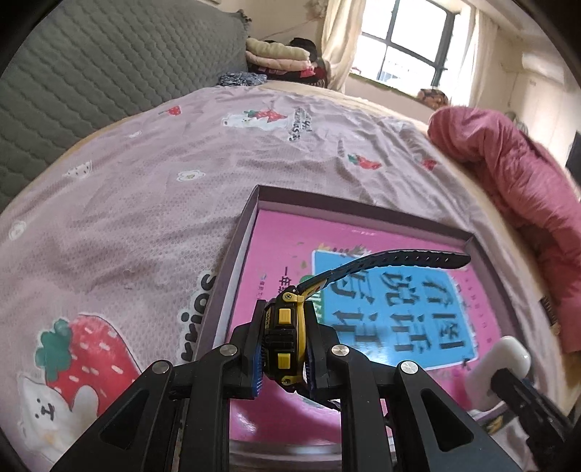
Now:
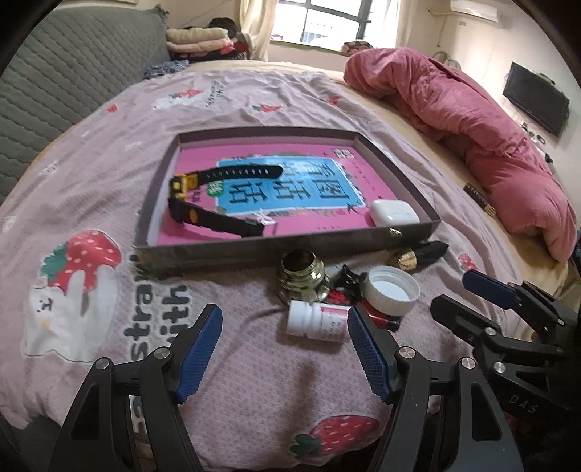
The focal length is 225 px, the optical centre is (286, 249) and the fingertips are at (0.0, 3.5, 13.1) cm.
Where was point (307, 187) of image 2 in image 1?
[427, 329]
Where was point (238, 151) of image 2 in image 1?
[340, 235]
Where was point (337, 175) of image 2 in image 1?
[454, 304]
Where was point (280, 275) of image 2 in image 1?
out of view
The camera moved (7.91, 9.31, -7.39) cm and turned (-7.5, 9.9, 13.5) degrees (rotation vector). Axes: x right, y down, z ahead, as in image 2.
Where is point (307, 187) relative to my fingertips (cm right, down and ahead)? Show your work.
In image 1: (427, 329)
Lens distortion: too large to triangulate
Depth by eye: about 25.8 cm
Right of the camera = (x - centre x) * depth / focal length = (307 - 286) * 25.8 / 225 = 2.4 cm
Down from the camera = (y - centre y) * depth / focal length = (187 - 249) * 25.8 / 225 = -7.1 cm
From the fingertips = (right, down, depth) - fingertips = (2.4, -7.1, 25.8) - (0.0, 3.5, 13.1) = (2.4, -10.6, 12.7) cm
Between the fingers? no
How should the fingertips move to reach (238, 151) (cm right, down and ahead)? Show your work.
In image 1: (340, 235)
Lens distortion: too large to triangulate
Depth by eye: about 30.2 cm
Right of the camera: about -7.1 cm
Down from the camera: about -14.4 cm
From the fingertips = (right, down, depth) - fingertips = (-7.1, -14.4, 30.2) - (0.0, 3.5, 13.1) = (-7.1, -17.9, 17.1) cm
Between the fingers? no
